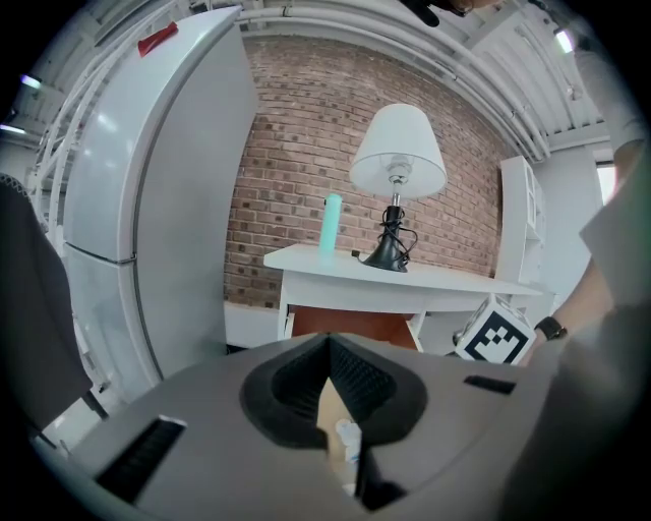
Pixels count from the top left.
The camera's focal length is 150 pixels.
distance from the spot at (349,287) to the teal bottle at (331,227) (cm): 36
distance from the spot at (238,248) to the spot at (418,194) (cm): 81
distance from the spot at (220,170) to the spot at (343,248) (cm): 68
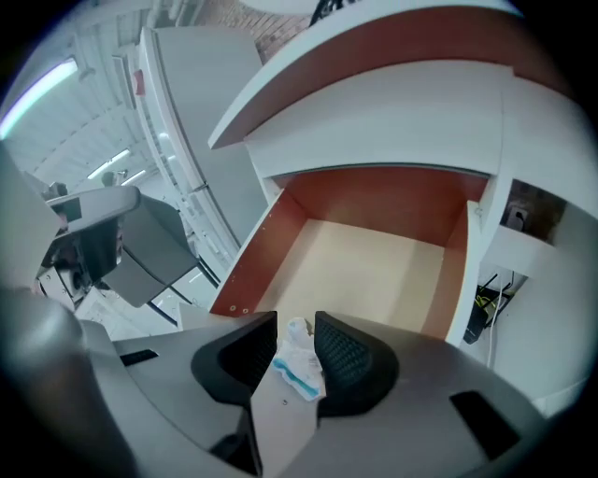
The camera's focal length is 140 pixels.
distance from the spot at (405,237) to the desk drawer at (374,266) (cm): 7
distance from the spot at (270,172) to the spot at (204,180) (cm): 41
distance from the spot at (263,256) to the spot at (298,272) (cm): 7
